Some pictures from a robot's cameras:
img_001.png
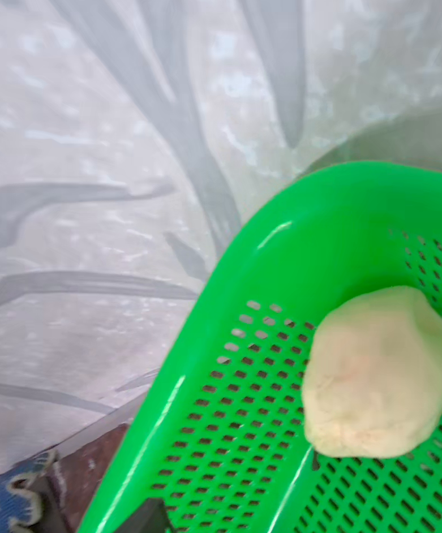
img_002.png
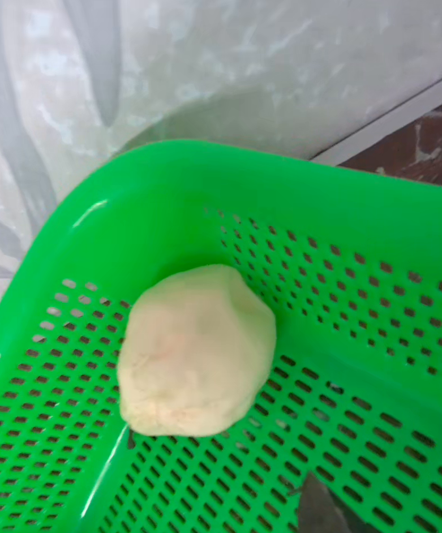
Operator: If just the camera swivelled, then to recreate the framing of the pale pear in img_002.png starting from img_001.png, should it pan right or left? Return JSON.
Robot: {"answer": "right"}
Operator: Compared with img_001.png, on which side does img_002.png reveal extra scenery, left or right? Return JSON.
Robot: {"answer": "right"}
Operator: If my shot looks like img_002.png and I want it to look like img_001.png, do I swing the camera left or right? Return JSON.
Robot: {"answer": "left"}
